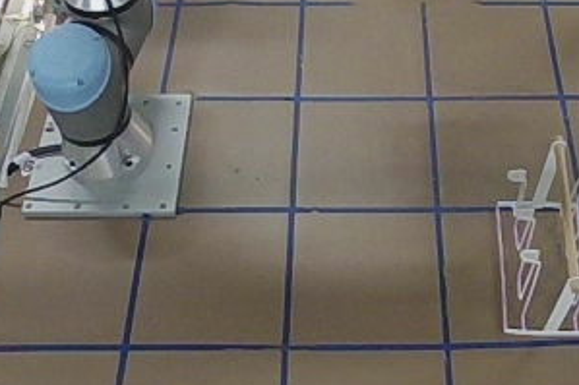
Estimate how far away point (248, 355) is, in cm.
105.8
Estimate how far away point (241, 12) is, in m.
1.40
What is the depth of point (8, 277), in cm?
112.1
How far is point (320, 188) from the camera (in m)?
1.20
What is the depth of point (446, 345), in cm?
106.2
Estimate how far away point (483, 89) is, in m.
1.31
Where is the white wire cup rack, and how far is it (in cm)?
(547, 277), 111.7 cm
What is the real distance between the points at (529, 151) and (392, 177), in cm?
24.4
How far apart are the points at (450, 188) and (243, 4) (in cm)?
58.3
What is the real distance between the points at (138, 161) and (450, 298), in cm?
56.2
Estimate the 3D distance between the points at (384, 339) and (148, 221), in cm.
43.8
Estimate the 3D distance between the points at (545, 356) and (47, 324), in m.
0.75
